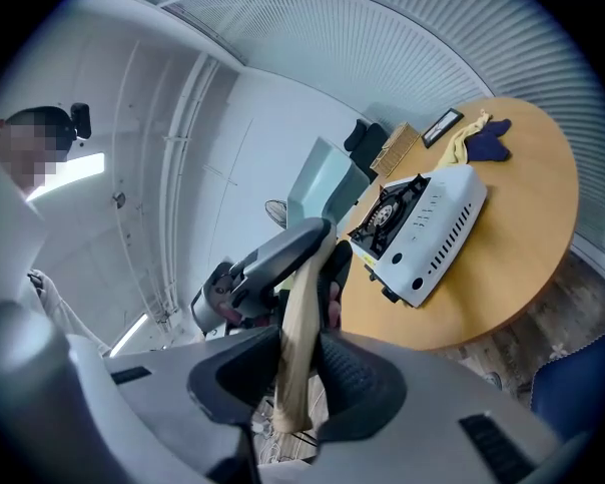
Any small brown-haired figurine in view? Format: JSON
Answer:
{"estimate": false}
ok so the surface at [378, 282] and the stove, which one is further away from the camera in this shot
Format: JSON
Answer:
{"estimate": "surface at [378, 282]"}
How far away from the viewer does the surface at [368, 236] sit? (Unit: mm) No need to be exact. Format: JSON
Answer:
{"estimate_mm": 389}
